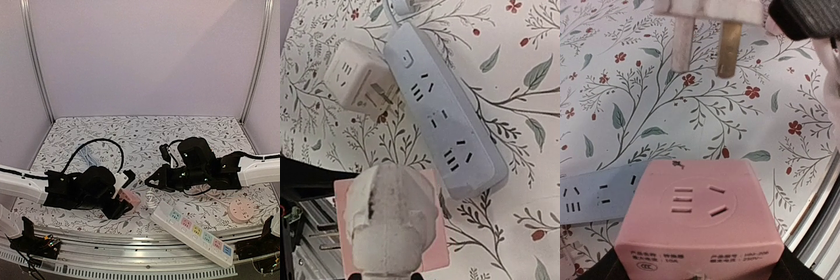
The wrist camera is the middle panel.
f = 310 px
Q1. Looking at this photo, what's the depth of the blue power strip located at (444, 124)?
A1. Estimated at 245 millimeters.

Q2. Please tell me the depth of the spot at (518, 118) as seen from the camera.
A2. About 233 millimeters.

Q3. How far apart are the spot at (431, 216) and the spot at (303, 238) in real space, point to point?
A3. 393 millimeters or so.

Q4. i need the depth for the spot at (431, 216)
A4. Around 91 millimeters.

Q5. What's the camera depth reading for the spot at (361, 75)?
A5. That's 283 millimeters.

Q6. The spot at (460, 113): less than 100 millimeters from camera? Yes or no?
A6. no

